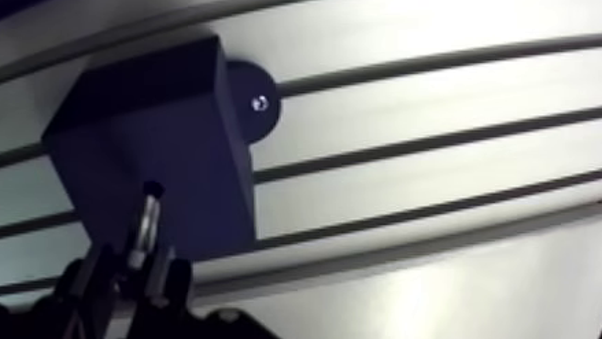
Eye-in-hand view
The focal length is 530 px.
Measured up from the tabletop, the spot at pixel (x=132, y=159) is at 7.0 cm.
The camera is 25.6 cm above the tabletop.
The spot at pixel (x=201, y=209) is 6.9 cm above the tabletop.
